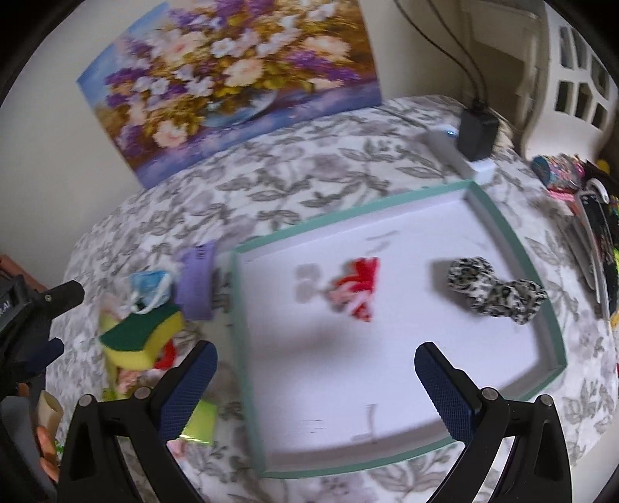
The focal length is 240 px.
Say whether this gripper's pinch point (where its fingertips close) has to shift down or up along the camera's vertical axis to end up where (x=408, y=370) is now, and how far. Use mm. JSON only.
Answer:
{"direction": "down", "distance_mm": 46}

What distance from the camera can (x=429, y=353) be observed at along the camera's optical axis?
0.296ft

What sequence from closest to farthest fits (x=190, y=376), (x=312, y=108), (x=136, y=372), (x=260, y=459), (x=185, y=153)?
(x=190, y=376), (x=260, y=459), (x=136, y=372), (x=312, y=108), (x=185, y=153)

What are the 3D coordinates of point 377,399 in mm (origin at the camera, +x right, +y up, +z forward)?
(53, -106, 173)

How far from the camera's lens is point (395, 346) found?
18.9 centimetres

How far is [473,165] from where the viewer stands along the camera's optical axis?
22.8 centimetres

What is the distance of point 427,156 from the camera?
0.28m

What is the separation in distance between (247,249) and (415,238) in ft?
0.59

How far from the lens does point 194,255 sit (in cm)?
26.3

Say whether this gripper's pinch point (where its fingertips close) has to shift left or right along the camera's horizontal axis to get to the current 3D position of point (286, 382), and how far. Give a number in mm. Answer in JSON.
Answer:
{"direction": "left", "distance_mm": 26}

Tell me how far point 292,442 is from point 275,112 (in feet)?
1.66

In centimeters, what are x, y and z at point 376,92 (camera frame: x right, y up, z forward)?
(12.1, 34.9, 35.1)

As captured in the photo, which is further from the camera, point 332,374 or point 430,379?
point 332,374

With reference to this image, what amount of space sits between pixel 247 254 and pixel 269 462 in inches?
8.48

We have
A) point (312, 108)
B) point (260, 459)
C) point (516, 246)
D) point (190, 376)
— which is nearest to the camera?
point (190, 376)

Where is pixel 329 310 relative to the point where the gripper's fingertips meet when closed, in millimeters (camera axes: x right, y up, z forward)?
(14, 1, 89)

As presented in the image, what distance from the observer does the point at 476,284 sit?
15.8cm

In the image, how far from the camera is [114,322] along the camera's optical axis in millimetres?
225

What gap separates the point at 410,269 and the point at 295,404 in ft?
0.54

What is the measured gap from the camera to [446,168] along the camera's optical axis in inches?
10.55

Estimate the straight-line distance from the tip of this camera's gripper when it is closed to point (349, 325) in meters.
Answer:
0.09

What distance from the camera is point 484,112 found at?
169mm

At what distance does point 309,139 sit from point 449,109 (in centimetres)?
30.2

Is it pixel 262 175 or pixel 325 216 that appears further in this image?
pixel 262 175

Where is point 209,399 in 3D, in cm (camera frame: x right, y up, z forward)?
(-10.8, -13.3, 20.6)

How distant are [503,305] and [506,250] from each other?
3.60 inches
